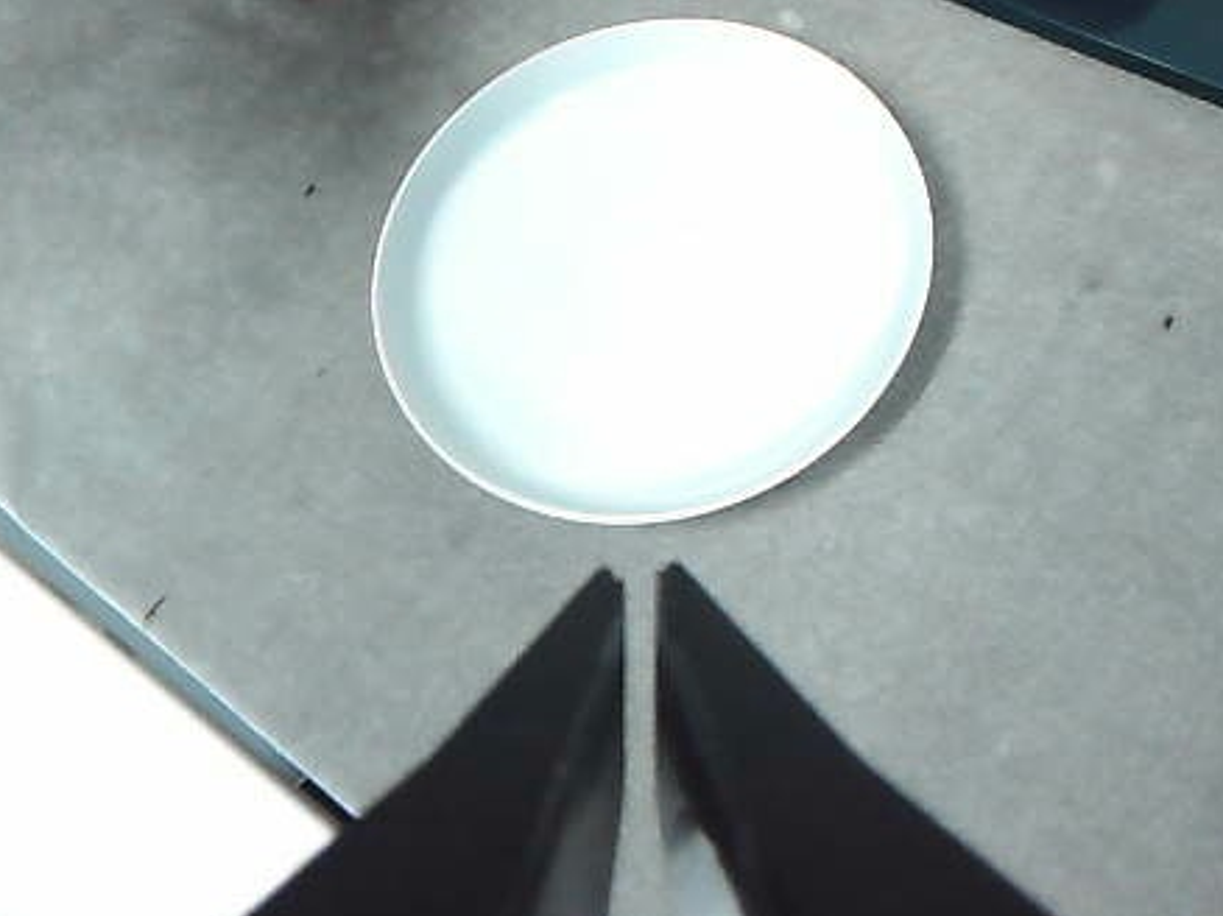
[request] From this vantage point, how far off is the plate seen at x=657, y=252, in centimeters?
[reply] 42.4
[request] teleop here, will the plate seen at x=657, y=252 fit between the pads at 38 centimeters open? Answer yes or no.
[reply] Yes
